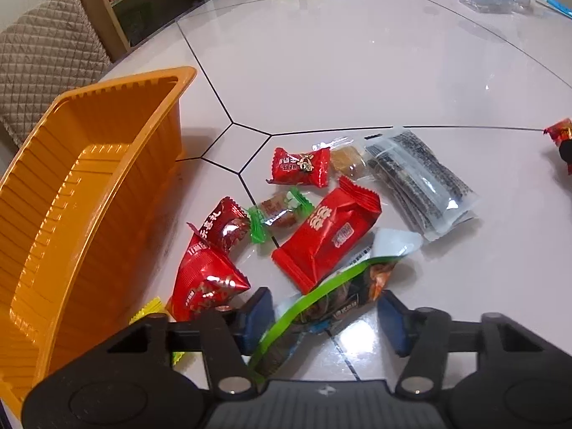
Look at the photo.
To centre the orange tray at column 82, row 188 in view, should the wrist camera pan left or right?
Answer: left
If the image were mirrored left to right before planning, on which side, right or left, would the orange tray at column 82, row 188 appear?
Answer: right
